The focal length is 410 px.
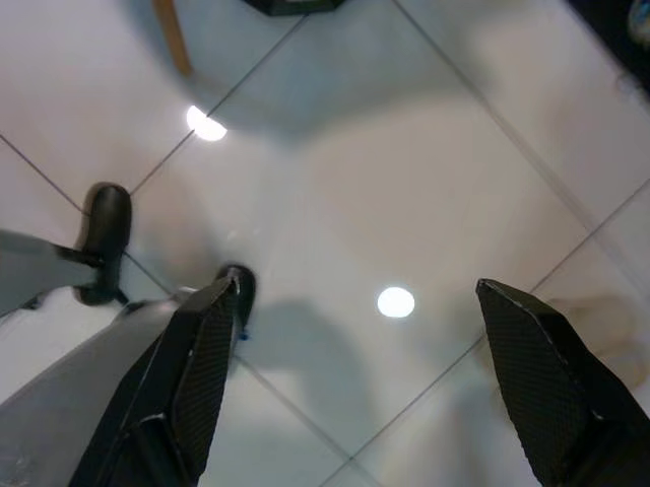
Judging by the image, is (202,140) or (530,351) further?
(202,140)

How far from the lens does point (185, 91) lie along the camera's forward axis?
615mm

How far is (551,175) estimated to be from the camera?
2.251ft

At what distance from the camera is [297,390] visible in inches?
26.23

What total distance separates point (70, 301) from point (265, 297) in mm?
303

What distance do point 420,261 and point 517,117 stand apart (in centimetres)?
28.4

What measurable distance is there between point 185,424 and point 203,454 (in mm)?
14

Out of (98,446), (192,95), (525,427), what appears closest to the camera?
(98,446)

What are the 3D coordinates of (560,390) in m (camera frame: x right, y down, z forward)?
(0.043, 0.028, 0.076)

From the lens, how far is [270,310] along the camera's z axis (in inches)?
25.54

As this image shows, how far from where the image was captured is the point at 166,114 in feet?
2.020

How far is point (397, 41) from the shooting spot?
0.636m

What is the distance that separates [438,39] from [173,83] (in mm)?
412

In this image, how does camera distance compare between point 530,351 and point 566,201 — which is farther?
point 566,201

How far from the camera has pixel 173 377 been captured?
72 millimetres

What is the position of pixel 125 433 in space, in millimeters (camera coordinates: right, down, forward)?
(-31, 30, 64)

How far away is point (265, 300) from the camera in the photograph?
64.5 centimetres

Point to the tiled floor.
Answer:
[406, 152]
